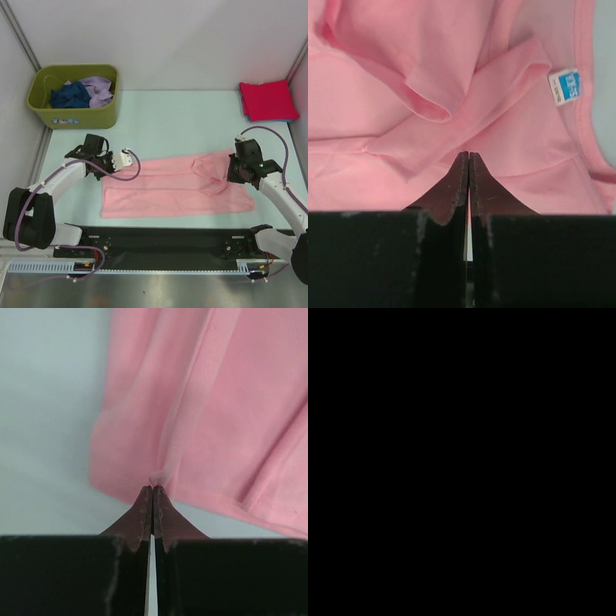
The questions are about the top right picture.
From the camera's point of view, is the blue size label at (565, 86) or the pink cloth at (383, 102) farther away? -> The pink cloth sits farther back.
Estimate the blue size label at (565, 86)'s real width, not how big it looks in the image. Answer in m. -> About 0.021 meters.
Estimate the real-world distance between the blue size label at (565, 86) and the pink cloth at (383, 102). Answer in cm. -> Around 15.4 centimeters, point to point.
